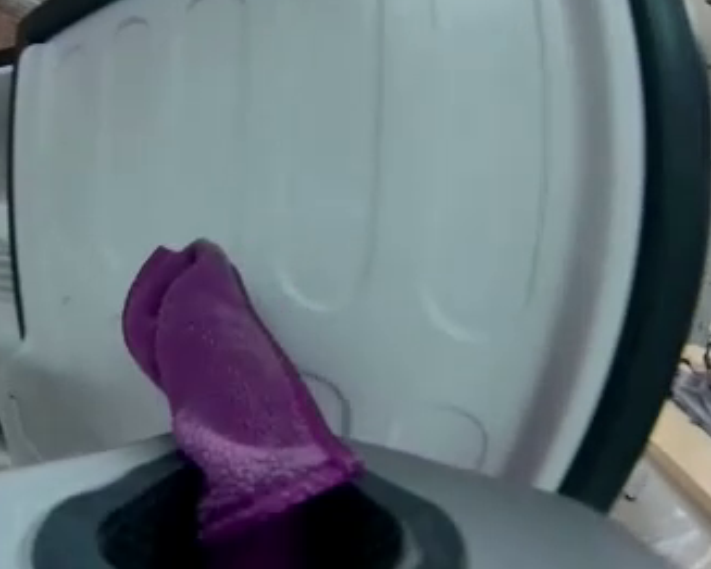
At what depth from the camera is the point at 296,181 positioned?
0.114m

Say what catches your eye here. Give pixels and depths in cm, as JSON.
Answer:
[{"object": "cloth", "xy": [222, 418], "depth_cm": 7.7}]

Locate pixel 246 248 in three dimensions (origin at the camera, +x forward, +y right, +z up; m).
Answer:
(0.123, -0.042, 0.014)

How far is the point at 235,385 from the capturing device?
0.082 metres

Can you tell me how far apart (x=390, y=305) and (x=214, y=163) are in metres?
0.088

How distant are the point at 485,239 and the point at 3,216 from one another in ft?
2.171

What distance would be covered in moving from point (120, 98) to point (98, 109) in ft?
0.060

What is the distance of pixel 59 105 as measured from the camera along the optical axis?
12.8cm

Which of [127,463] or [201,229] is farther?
[201,229]

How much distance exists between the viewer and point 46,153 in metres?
0.134

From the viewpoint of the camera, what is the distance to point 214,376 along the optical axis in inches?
3.24

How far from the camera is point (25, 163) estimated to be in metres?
0.135

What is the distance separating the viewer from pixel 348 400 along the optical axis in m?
0.123

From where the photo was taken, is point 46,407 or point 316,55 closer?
point 316,55

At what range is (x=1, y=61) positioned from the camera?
0.499ft

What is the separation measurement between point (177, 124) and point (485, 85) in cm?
12.2

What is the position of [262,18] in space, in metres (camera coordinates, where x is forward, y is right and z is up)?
(0.105, -0.030, 0.106)

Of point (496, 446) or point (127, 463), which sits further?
point (496, 446)
